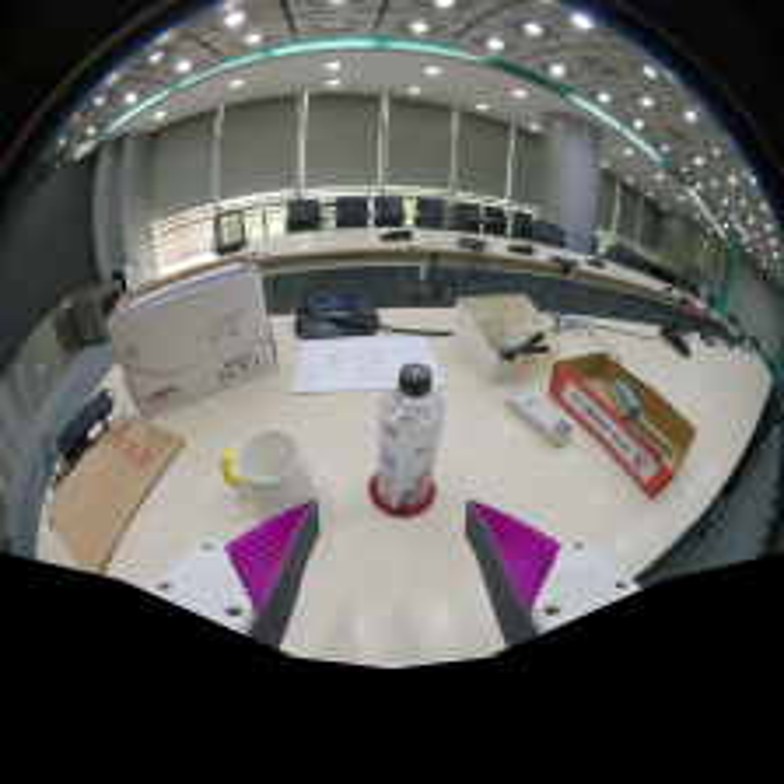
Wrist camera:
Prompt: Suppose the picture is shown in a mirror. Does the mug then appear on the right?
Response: Yes

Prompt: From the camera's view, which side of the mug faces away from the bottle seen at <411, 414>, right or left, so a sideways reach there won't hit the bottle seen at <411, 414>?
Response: Left

